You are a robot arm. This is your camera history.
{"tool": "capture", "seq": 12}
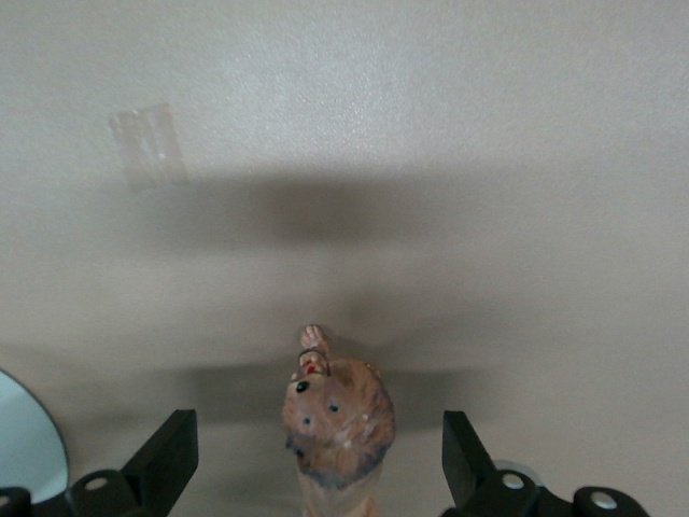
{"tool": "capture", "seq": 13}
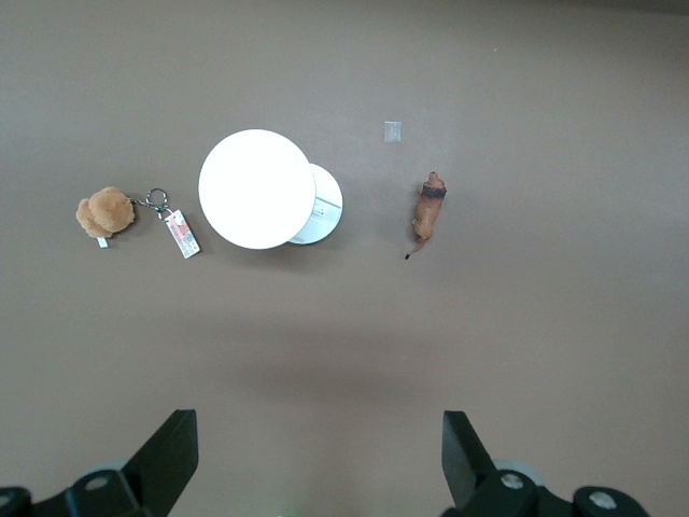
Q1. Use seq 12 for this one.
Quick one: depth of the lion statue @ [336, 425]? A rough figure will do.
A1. 0.12m

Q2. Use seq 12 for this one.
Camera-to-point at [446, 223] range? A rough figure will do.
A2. 0.17m

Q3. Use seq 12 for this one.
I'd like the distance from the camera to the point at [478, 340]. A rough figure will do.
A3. 0.18m

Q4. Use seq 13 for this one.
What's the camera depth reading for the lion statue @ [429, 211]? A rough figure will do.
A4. 0.59m

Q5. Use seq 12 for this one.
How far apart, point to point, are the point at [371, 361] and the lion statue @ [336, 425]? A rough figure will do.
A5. 0.06m

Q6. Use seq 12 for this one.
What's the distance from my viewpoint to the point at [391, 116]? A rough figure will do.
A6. 0.16m

